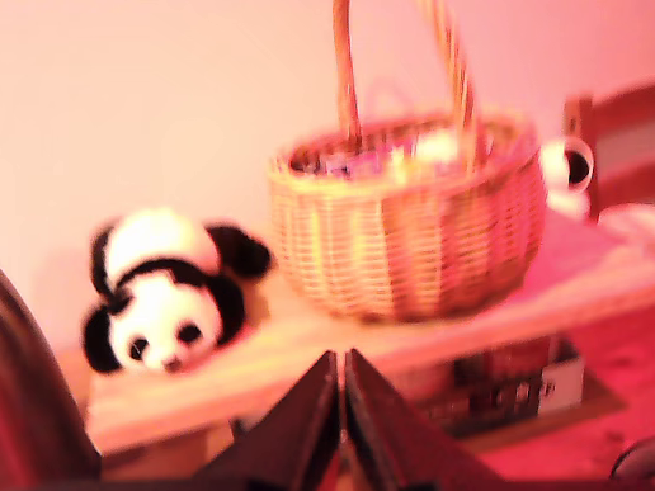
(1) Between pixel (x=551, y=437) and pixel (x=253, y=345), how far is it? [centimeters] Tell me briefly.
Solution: As the crow flies, pixel (x=253, y=345) to pixel (x=551, y=437) is 27.4 cm.
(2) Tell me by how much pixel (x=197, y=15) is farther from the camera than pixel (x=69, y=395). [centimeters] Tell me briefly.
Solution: The front-to-back separation from pixel (x=69, y=395) back to pixel (x=197, y=15) is 12.5 cm.
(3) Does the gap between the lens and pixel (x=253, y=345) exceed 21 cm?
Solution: yes
